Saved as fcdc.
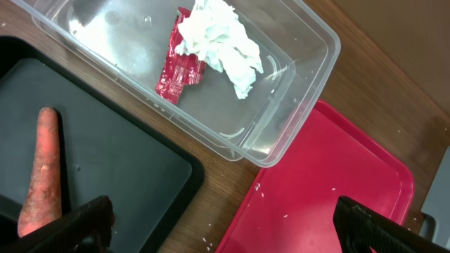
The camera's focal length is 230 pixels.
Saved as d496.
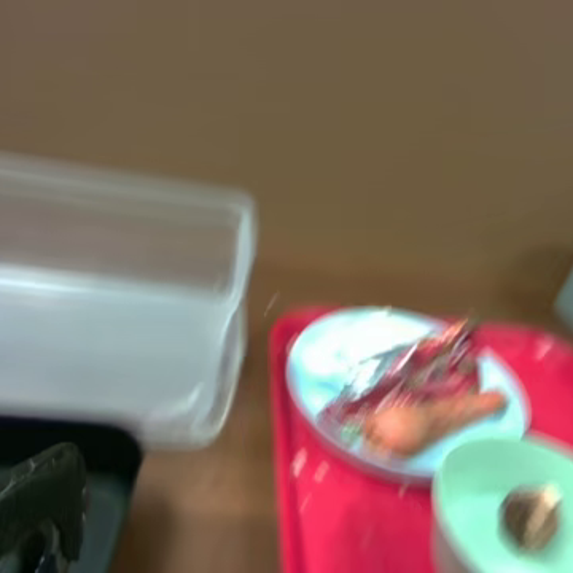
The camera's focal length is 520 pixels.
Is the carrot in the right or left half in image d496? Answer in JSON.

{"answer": "right"}

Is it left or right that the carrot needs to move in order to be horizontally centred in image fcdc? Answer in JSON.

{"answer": "right"}

